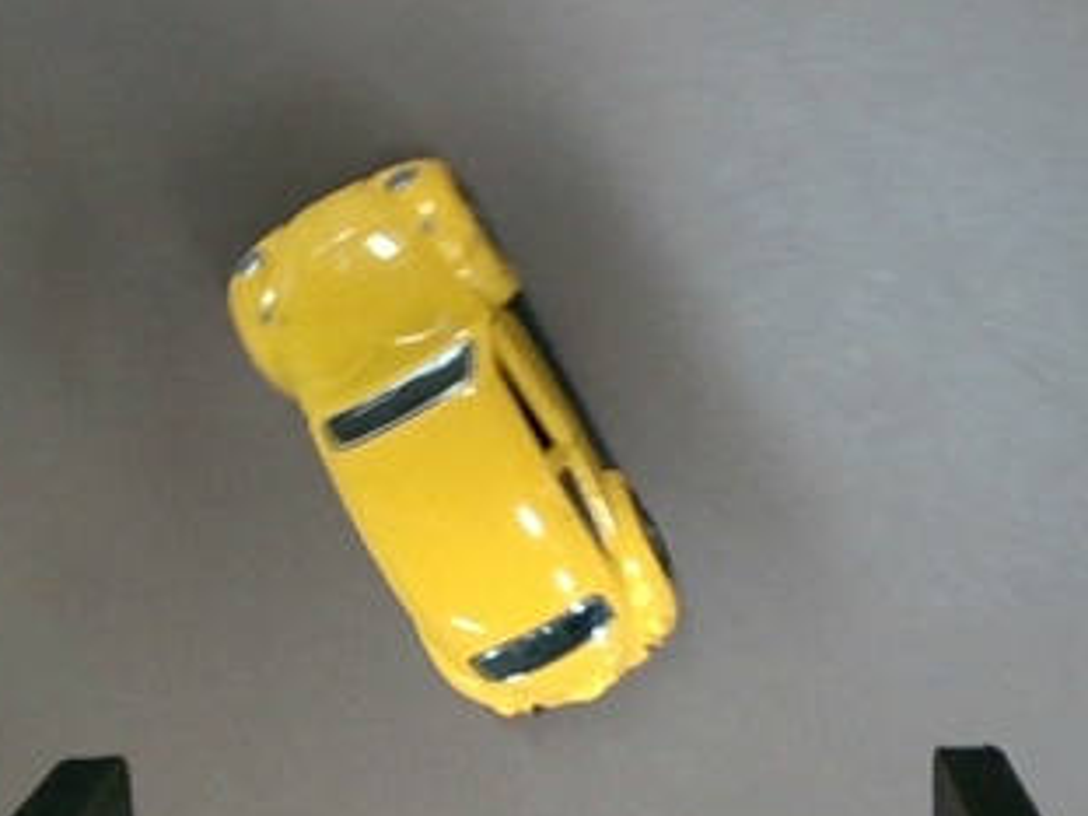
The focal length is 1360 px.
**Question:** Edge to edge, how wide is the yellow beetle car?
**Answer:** 41 millimeters.

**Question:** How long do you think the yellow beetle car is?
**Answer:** 95 millimeters.

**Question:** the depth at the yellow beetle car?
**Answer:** 221 millimeters.

